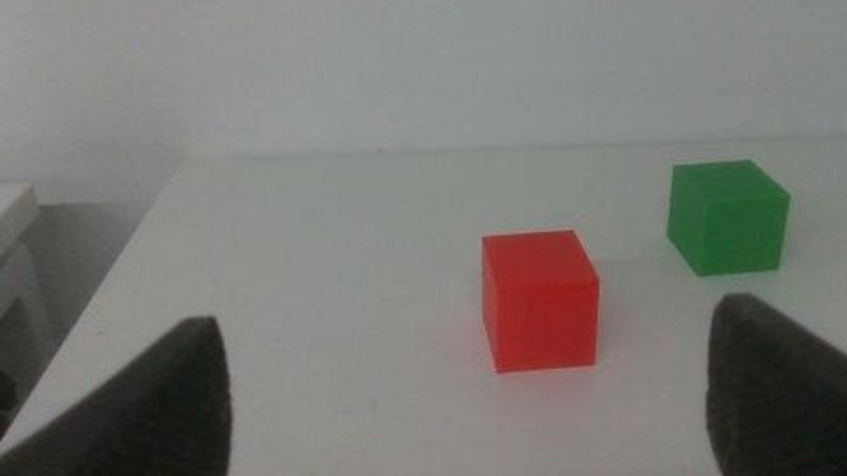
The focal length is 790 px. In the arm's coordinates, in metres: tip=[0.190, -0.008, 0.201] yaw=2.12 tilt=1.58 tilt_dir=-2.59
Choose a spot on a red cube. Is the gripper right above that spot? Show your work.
Red cube: at (542, 302)
Spot straight below the gripper: below the picture
Error right in the picture: about 0.037 m
Error up in the picture: about 0.228 m
Picture right, in the arm's axes = (cos(yaw), sin(yaw)) = (cos(2.12), sin(2.12)) = (-0.522, 0.853)
Picture up, in the arm's axes = (-sin(yaw), cos(yaw)) = (-0.853, -0.522)
Move = error right * picture right + error up * picture up = 0.037 * (-0.522, 0.853) + 0.228 * (-0.853, -0.522) = (-0.214, -0.087) m
New position = tip + move = (0.190, -0.008) + (-0.214, -0.087) = (-0.024, -0.095) m
Length of the move = sqrt((-0.214)^2 + (-0.087)^2) = 0.231 m
Lined up (within 0.02 m)? 0.231 >= 0.02, so no
